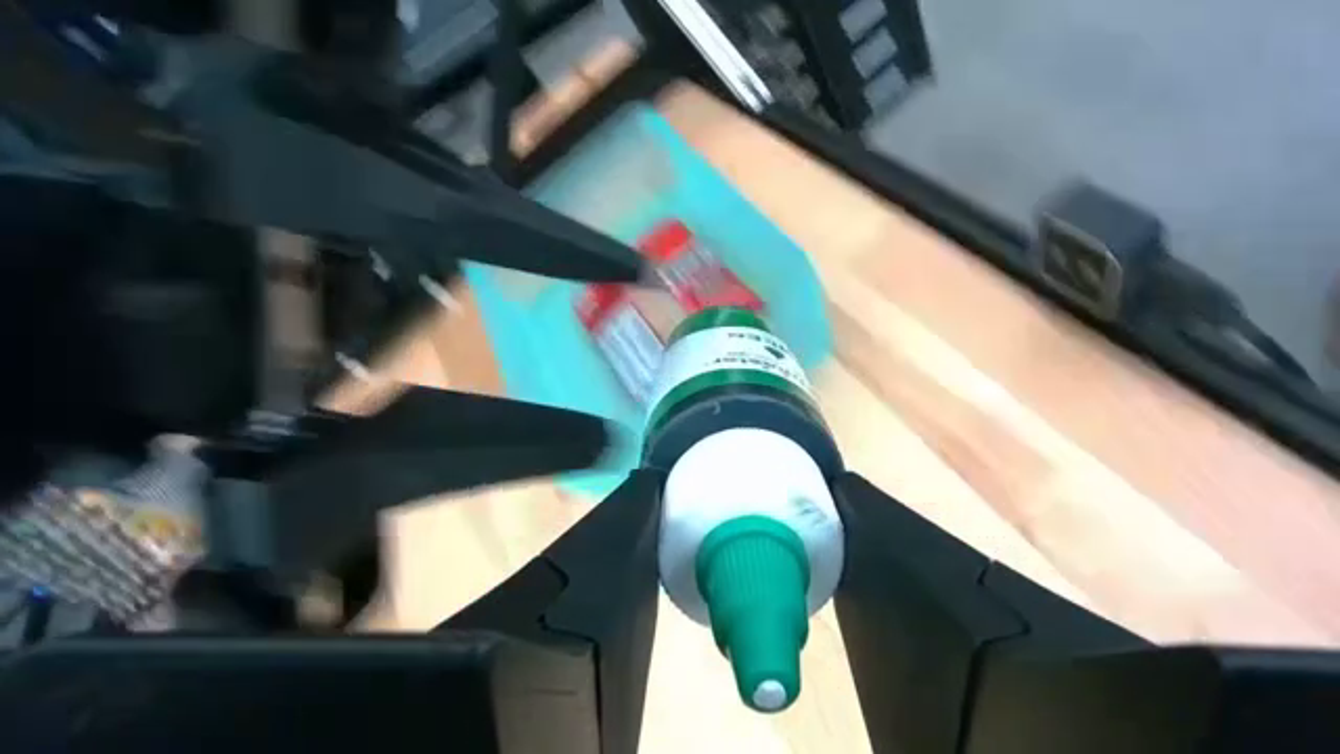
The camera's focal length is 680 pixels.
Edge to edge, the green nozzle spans 0.5 inches.
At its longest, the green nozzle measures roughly 0.9 inches.
